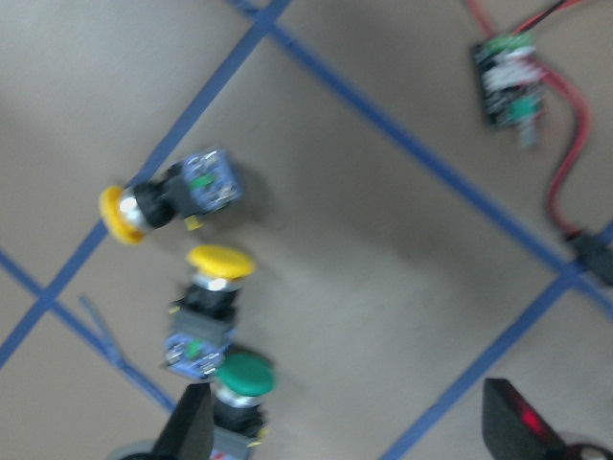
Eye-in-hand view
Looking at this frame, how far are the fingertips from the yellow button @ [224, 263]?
Distance from the claw tips to the yellow button @ [224, 263] is estimated at 13.8cm.
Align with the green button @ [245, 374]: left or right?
To line up with the green button @ [245, 374], the gripper must shift left.
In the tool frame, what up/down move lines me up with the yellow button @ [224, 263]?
The gripper's vertical error to the yellow button @ [224, 263], expressed in its own frame, is 2.5cm up.
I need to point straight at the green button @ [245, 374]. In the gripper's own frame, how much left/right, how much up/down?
The alignment correction needed for the green button @ [245, 374] in the gripper frame is 5.4cm left and 4.7cm down.
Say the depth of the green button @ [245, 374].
The distance between the lens and the green button @ [245, 374] is 28.3cm.
